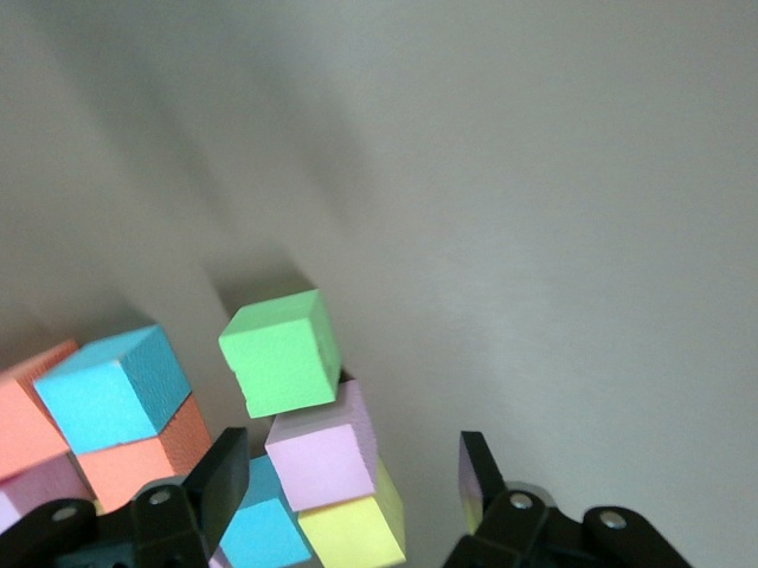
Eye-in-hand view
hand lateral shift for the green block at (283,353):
5.0cm to the left
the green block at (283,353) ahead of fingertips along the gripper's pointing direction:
11.6cm
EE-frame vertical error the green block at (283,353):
1.3cm up
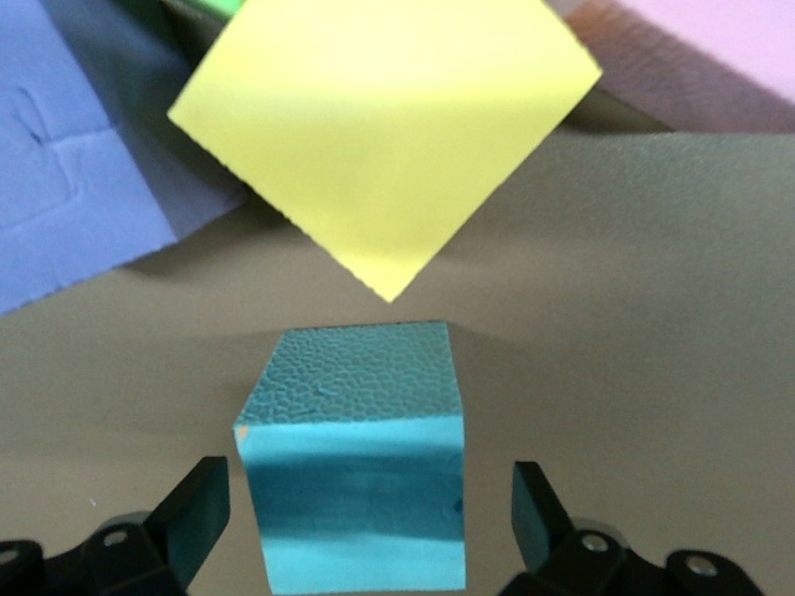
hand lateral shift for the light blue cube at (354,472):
0.2cm to the left
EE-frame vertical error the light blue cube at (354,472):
2.1cm up
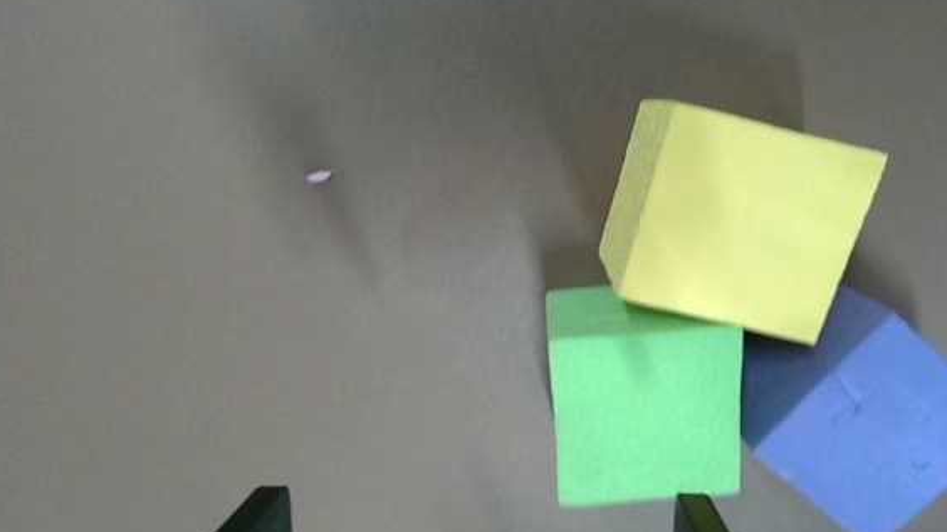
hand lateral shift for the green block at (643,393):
4.9cm to the right
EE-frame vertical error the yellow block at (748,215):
7.9cm up
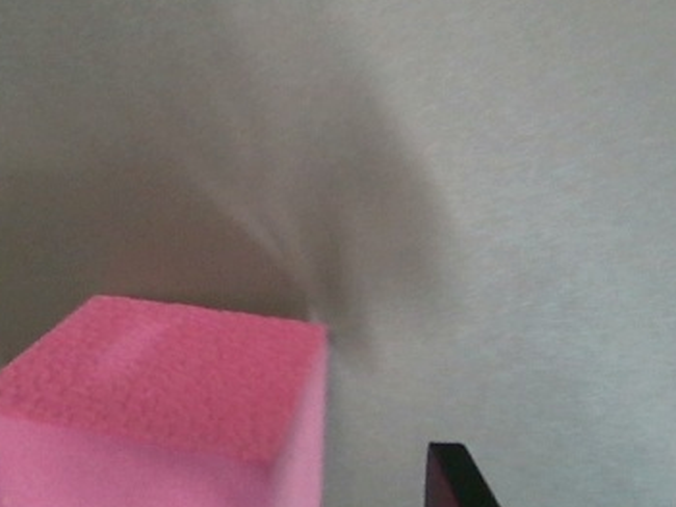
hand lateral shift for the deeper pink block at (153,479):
0.8cm to the left
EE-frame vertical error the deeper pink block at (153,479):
1.4cm up
